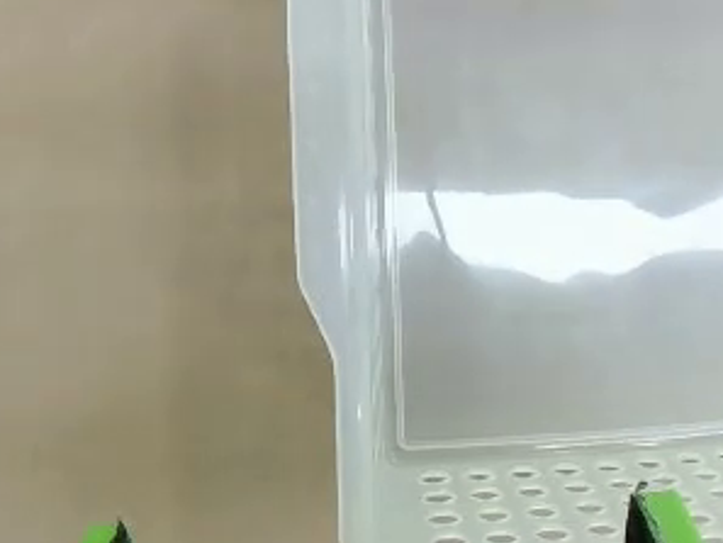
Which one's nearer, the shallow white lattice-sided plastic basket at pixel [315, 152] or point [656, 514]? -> point [656, 514]
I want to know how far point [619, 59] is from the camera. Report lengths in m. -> roughly 0.229 meters
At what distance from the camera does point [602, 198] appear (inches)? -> roughly 9.2 inches
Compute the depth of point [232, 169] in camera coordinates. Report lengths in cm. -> roughly 23.0 centimeters
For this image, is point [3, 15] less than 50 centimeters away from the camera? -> yes
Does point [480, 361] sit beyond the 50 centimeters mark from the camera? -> no
